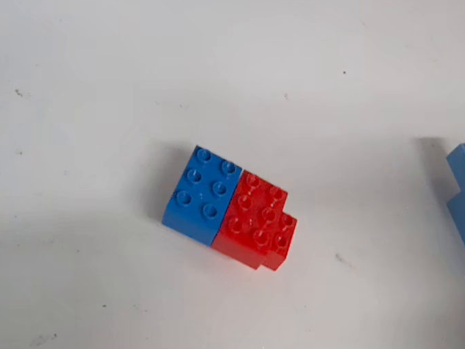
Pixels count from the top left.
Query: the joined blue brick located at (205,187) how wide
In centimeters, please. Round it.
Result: 3 centimeters
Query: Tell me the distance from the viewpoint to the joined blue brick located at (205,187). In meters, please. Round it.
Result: 0.29 meters
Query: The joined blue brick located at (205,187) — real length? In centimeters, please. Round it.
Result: 5 centimeters
